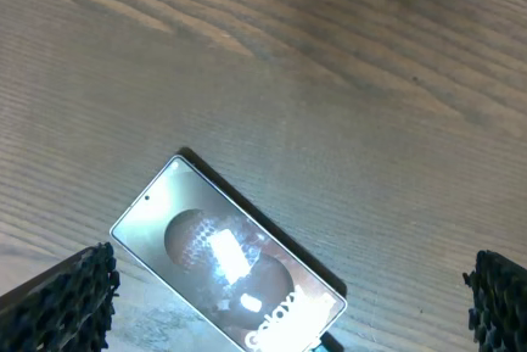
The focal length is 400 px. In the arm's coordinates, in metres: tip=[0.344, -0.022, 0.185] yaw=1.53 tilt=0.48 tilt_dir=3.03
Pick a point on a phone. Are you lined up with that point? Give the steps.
Phone: pixel (186, 230)
Where the gripper would land: (291, 184)
Gap right in the image ~ -0.074 m
Gap up in the image ~ -0.033 m
Image right, in the arm's axes = (cos(yaw), sin(yaw)) = (cos(1.53), sin(1.53)) = (0.041, 0.999)
Image up, in the arm's axes = (-sin(yaw), cos(yaw)) = (-0.999, 0.041)
Move = gap right * image right + gap up * image up = -0.074 * (0.041, 0.999) + (-0.033) * (-0.999, 0.041) = (0.030, -0.075) m
New position = tip + move = (0.344, -0.022) + (0.030, -0.075) = (0.374, -0.097) m
Distance to move = sqrt(0.030**2 + (-0.075)**2) = 0.081 m
Lined up (within 0.02 m)? 0.081 >= 0.02, so no
